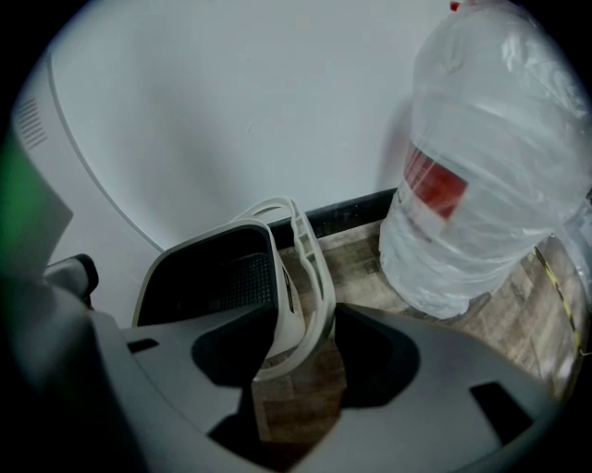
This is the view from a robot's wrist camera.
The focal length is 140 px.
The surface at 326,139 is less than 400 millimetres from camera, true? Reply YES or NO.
YES
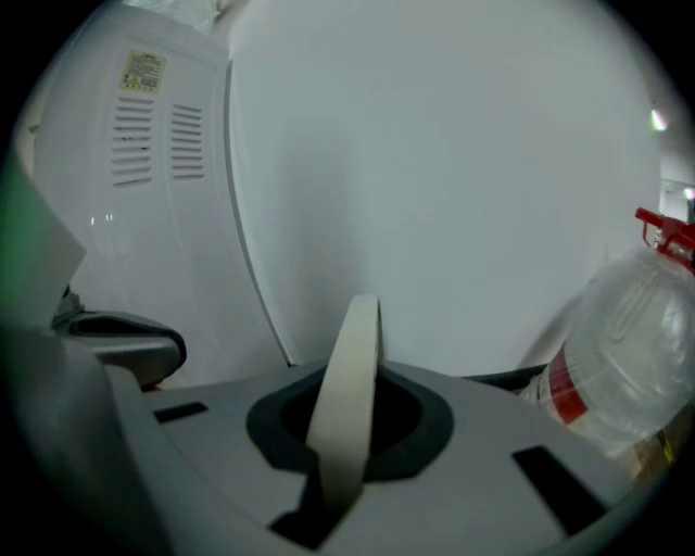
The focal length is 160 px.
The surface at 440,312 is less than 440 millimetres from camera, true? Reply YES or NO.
YES
